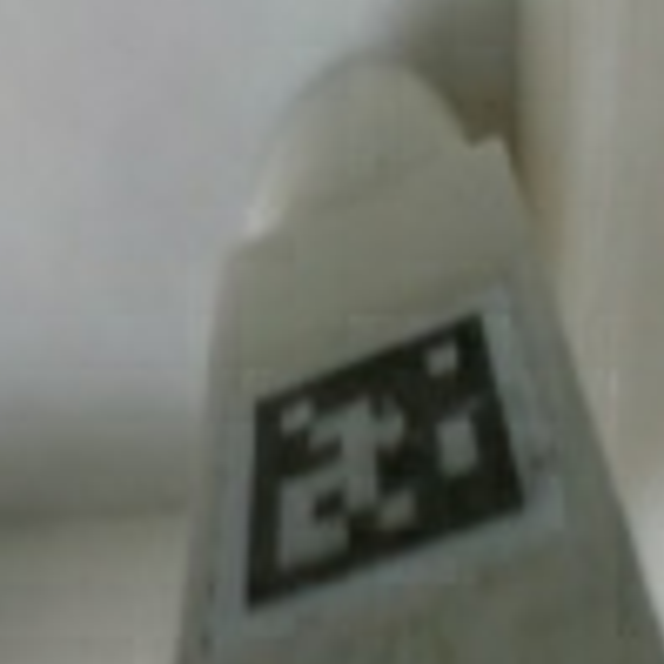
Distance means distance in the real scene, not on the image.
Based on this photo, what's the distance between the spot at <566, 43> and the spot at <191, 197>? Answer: approx 2.0 inches
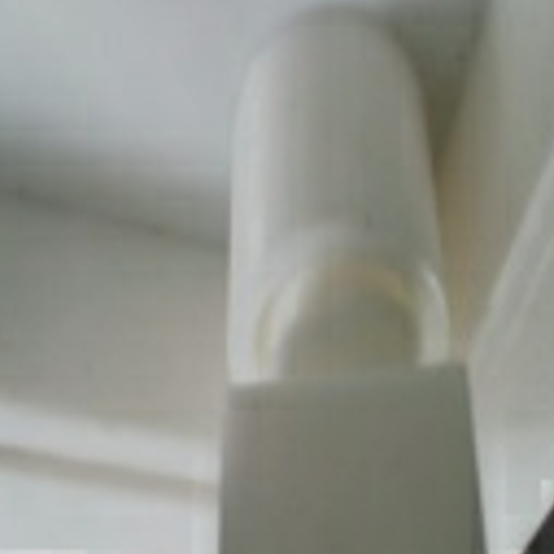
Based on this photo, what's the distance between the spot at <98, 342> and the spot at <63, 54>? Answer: approx 1.1 inches
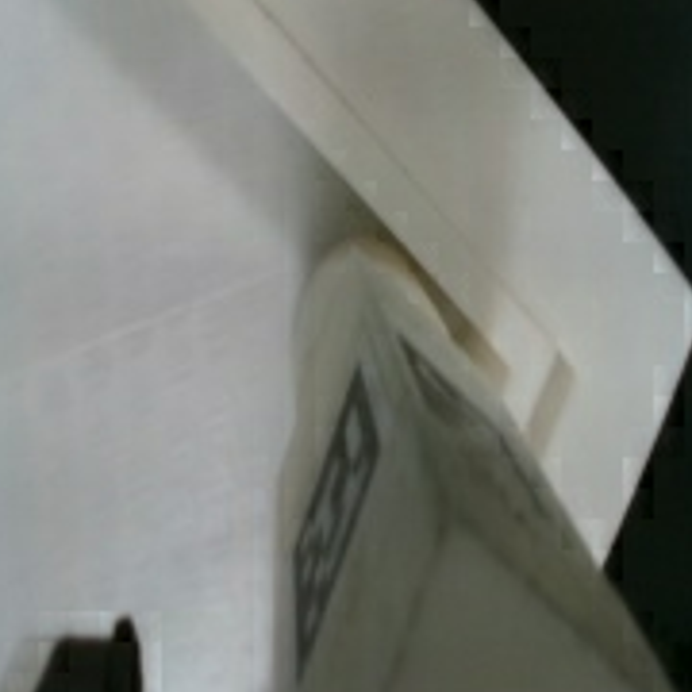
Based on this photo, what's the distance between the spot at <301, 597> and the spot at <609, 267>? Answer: approx 2.9 inches
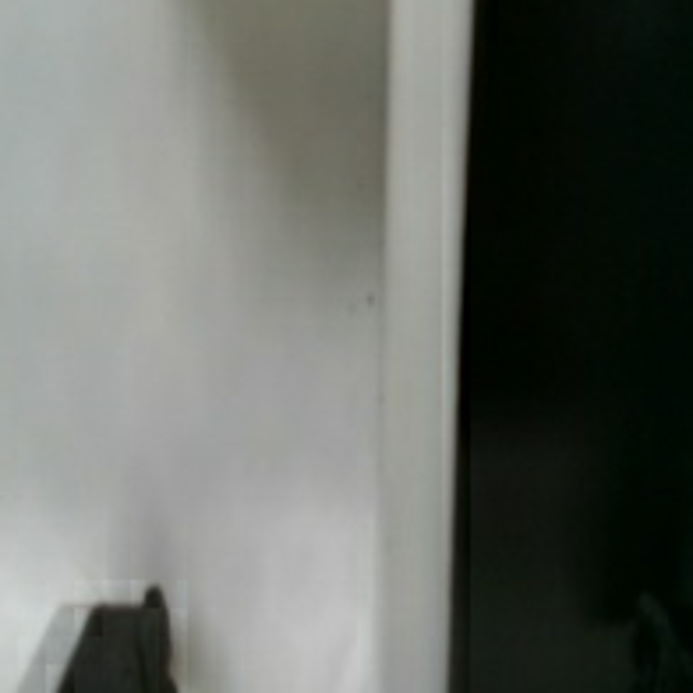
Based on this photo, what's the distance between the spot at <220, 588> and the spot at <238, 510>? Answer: approx 0.3 inches
